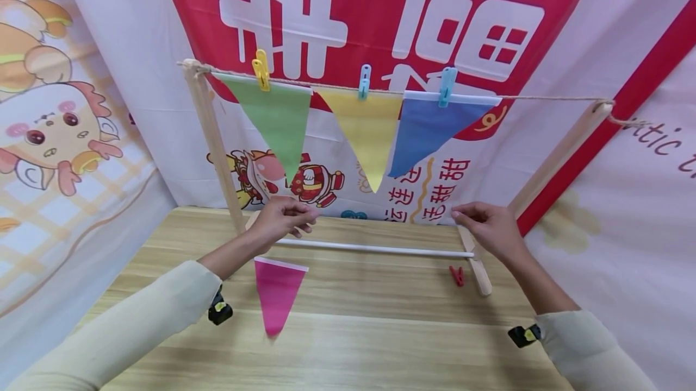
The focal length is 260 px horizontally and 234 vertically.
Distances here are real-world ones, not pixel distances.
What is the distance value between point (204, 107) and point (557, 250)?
837 mm

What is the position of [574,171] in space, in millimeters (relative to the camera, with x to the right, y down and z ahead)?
(512, -60, 606)

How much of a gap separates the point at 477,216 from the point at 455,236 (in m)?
0.268

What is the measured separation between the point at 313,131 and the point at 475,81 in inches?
13.49

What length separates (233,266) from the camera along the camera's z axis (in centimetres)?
42.0

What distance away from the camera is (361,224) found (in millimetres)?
768

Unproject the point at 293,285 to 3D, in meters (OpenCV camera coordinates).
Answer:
(-0.136, 0.229, 0.596)

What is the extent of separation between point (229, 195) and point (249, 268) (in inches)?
8.42

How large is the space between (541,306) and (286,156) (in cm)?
47.9

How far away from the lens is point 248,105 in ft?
1.304

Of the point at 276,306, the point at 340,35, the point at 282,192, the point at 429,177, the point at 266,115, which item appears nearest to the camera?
the point at 266,115

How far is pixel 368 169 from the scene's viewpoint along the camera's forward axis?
452 mm

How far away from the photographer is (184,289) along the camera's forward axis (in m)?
0.350

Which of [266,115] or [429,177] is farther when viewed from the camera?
[429,177]

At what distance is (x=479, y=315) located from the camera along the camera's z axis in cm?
56.5

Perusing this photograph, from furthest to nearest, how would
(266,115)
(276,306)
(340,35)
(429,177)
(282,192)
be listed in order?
(282,192) → (429,177) → (276,306) → (340,35) → (266,115)

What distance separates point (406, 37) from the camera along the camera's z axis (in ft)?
1.522

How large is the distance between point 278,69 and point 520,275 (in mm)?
585

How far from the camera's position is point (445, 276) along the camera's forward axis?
2.111 feet

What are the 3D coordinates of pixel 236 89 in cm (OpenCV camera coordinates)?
(-17.1, -17.1, 38.0)

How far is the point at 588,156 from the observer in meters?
0.567

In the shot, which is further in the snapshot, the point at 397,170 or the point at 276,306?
the point at 276,306

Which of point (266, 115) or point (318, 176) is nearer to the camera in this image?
point (266, 115)
